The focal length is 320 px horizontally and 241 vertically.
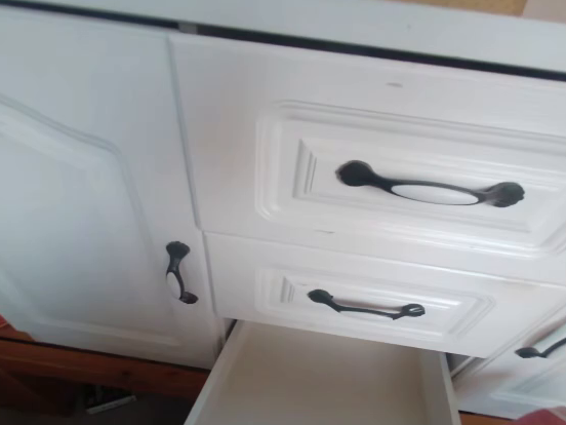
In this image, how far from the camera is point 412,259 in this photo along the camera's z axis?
0.30 meters

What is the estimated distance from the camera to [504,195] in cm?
22.0

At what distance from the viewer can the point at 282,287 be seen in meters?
0.38

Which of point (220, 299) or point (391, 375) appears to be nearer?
point (220, 299)

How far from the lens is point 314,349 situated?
562mm

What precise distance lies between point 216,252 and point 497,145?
0.29 meters

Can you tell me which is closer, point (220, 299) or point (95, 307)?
point (220, 299)

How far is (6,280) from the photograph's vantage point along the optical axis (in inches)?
19.53

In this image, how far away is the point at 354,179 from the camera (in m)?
0.24

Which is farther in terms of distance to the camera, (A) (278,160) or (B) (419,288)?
(B) (419,288)

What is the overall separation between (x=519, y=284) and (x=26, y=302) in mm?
724

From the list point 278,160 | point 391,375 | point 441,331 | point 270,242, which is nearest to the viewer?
point 278,160

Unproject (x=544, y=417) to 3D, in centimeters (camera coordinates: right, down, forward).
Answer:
(31.9, 32.8, 30.9)

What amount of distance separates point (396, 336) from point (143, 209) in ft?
1.24

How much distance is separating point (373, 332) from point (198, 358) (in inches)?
14.65

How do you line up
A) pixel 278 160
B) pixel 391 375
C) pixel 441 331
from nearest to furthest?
pixel 278 160
pixel 441 331
pixel 391 375

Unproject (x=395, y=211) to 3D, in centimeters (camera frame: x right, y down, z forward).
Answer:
(9.4, -0.1, 26.2)

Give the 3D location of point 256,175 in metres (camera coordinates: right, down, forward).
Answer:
(-0.021, -0.039, 0.276)

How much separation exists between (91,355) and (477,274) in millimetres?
796

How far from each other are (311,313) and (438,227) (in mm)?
227

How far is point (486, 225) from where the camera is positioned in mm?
253

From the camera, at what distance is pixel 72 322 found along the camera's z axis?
58.2 centimetres

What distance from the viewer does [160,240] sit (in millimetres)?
372
